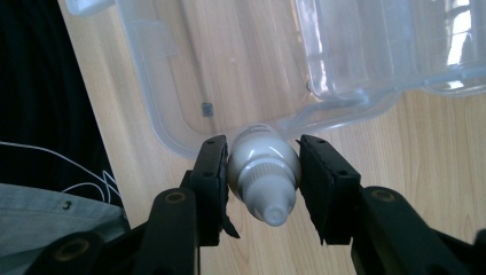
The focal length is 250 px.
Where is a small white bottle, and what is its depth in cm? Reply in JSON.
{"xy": [264, 166], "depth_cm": 8.2}
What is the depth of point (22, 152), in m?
0.248
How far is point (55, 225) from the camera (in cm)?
31.2
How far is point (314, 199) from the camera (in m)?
0.083
